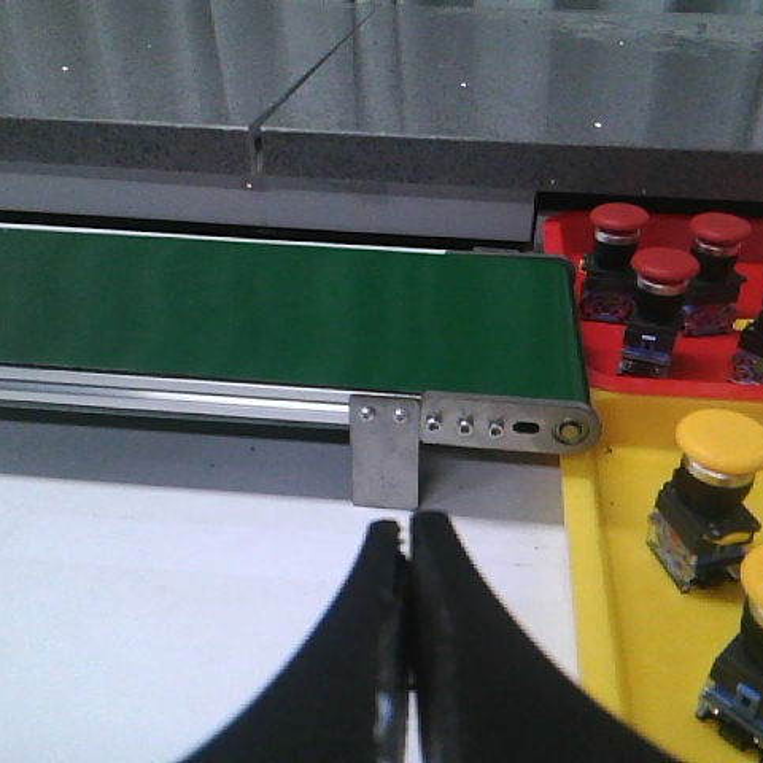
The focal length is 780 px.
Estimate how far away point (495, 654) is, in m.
0.076
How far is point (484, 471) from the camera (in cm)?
41.4
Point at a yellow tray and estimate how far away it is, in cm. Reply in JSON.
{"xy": [650, 639], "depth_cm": 32.5}
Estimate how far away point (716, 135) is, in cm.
59.6
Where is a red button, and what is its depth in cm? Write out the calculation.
Pixel: (619, 218)
Opposite edges: (590, 218), (649, 218)
Size in pixels = 649 - 590 = 59 px
Actual size ≈ 3.7 cm
Distance from the camera = focal length * actual size / size in pixels = 780 * 3.7 / 59 = 48.9 cm
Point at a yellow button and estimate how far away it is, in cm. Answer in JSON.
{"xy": [725, 441], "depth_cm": 31.4}
